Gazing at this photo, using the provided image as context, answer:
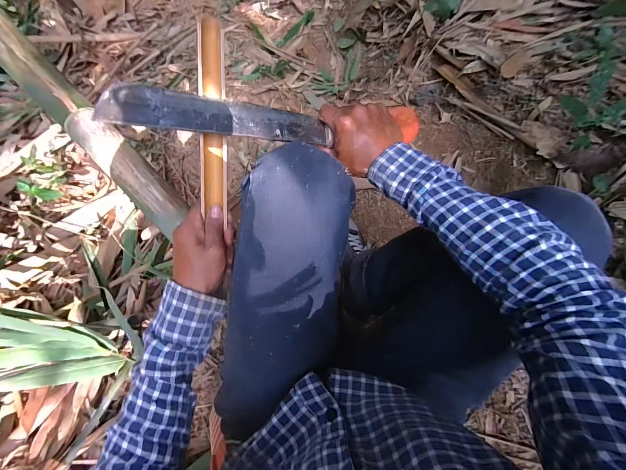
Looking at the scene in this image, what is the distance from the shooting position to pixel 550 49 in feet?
2.704

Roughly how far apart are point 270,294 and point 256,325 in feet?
0.153

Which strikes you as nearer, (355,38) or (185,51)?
(355,38)

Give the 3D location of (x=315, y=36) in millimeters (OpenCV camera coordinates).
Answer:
(10, -870, 1343)

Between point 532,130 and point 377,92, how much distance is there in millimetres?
499

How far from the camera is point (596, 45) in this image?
78.6 centimetres

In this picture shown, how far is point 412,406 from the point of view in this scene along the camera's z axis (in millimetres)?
328

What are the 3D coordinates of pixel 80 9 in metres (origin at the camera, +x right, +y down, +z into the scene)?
(-1.167, -1.134, 1.511)

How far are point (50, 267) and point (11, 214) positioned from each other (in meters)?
0.240

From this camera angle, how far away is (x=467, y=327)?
0.396 metres

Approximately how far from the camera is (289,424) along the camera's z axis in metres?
0.350

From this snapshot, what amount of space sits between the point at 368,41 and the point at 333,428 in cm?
131.9

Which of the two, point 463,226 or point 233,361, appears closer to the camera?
point 463,226

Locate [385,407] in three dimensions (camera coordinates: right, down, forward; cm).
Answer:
(7.7, 18.4, 33.2)

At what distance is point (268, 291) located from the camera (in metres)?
0.345

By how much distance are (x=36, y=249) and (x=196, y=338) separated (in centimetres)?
71.7

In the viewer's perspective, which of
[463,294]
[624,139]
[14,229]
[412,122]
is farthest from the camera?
[14,229]

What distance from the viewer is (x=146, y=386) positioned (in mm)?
327

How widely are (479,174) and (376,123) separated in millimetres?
596

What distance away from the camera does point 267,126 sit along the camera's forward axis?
358 millimetres

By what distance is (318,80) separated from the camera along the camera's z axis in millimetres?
1287

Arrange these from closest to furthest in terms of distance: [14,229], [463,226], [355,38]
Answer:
[463,226], [14,229], [355,38]

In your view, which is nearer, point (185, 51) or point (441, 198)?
point (441, 198)
